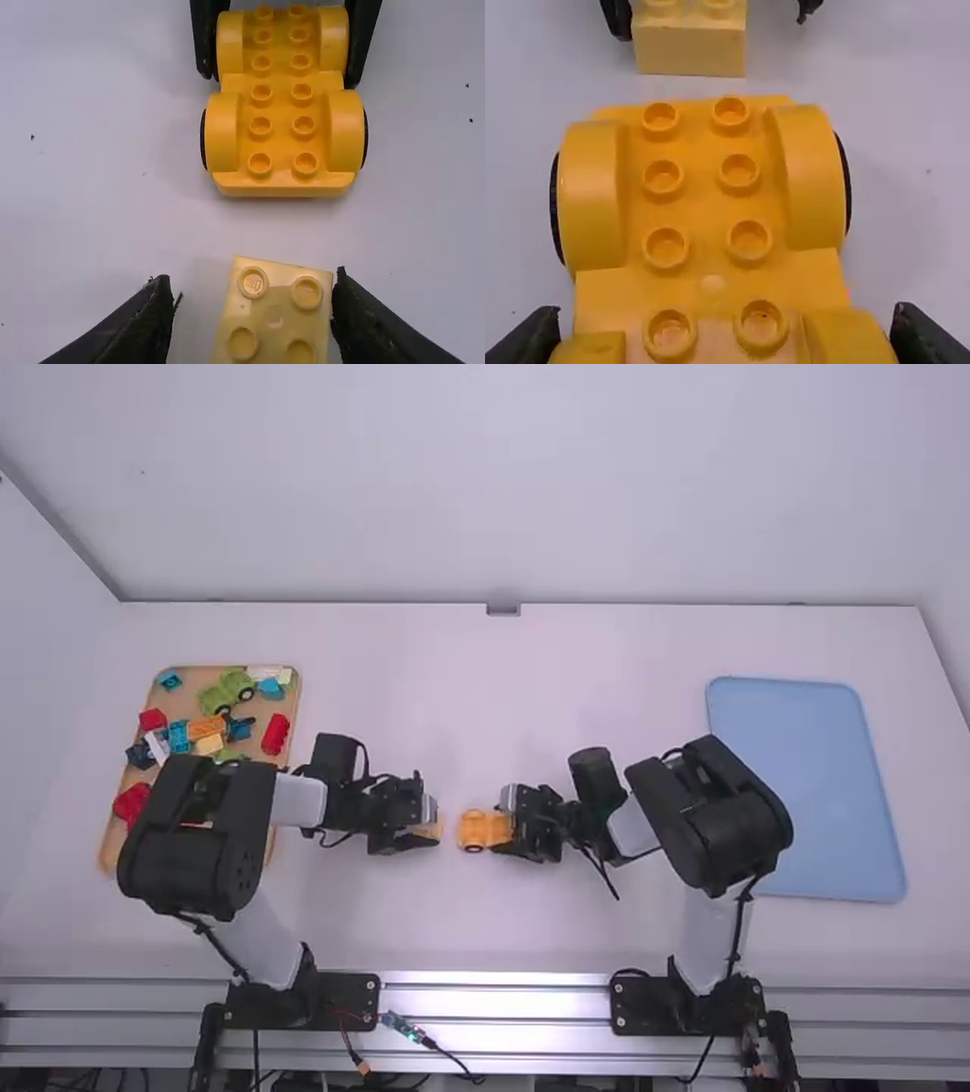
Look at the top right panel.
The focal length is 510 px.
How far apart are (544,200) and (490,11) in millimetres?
83

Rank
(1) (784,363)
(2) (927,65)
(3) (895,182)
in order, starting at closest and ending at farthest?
(1) (784,363)
(3) (895,182)
(2) (927,65)

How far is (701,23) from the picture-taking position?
0.458 ft

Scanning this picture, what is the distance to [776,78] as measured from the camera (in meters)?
0.154

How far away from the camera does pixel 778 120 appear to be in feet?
0.334

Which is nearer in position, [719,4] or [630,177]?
[630,177]

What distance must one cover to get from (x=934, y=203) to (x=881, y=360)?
66 millimetres

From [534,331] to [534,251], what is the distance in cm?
4.4

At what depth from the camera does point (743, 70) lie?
0.498ft

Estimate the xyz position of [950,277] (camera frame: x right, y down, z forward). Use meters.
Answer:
(0.052, 0.022, 0.120)

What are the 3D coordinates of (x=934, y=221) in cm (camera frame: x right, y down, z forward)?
(5.2, 1.0, 12.8)

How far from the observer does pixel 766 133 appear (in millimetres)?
109

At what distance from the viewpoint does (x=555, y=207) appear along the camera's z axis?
10.2 centimetres

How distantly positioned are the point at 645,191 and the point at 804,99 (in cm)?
6.7

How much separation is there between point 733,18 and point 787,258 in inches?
2.99

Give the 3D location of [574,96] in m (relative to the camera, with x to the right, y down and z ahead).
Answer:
(-0.046, -0.026, 0.150)

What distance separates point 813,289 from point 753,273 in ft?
0.036

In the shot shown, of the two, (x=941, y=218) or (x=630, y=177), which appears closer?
(x=630, y=177)

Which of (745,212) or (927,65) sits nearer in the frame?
(745,212)

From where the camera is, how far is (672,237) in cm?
9.7

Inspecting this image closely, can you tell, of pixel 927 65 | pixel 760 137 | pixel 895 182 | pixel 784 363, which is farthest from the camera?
pixel 927 65

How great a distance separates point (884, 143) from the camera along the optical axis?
0.141 meters

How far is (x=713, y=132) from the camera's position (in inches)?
4.35
